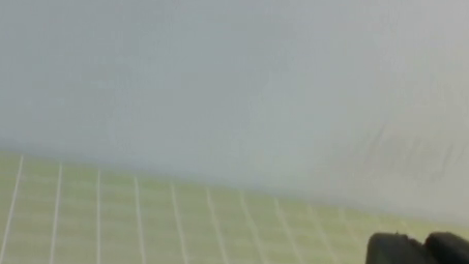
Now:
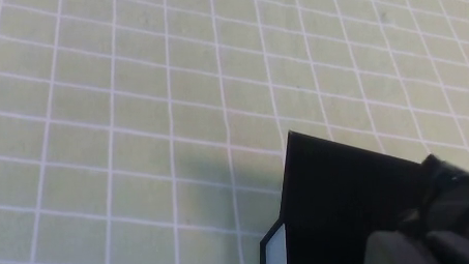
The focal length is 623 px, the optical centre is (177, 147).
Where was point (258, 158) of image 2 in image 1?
out of view
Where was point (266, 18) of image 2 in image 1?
out of view
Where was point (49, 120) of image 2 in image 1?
out of view
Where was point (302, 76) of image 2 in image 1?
out of view
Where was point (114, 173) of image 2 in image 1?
out of view
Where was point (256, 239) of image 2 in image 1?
out of view
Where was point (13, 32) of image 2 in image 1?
out of view
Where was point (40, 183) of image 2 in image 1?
out of view
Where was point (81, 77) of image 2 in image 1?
out of view
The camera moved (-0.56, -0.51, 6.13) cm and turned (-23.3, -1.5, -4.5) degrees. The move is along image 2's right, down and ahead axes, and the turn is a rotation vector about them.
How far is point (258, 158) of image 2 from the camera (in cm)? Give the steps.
Match in image 1: out of view, so can't triangulate
Depth by eye ≈ 51.2 cm
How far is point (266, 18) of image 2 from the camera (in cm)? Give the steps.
Match in image 1: out of view, so can't triangulate
Depth by eye ≈ 63.2 cm
